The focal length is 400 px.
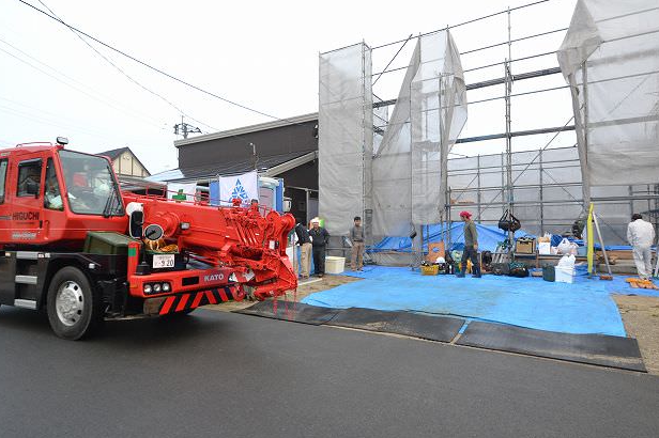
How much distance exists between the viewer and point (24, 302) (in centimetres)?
602

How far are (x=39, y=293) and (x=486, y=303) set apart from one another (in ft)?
23.4

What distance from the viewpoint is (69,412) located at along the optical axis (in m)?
3.31

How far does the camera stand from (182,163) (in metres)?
23.7

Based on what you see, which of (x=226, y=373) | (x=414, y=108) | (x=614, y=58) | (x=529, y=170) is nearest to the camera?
(x=226, y=373)

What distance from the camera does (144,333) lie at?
5.79 m

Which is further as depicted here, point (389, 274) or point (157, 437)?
point (389, 274)

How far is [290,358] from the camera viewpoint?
465 cm

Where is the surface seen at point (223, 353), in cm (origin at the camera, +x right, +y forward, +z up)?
(-126, 485, -160)

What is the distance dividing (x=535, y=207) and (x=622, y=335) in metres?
12.3

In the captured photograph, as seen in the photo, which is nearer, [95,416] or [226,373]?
[95,416]

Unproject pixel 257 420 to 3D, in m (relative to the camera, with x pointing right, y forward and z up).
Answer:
(-0.55, 3.11, -1.54)

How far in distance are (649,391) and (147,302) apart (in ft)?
17.8

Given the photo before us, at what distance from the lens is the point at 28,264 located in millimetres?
6078

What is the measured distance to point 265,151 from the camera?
776 inches

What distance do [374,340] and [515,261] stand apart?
26.6 feet

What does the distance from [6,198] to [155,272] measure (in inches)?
123

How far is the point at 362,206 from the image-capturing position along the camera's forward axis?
13.7 m

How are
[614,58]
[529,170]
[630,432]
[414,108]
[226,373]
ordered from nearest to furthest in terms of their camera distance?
[630,432] < [226,373] < [614,58] < [414,108] < [529,170]

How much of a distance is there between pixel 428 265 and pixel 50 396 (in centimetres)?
991

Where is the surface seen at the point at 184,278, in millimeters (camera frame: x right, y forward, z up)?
(-1877, 5303, -770)

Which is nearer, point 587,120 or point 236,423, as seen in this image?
point 236,423

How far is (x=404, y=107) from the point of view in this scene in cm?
1394
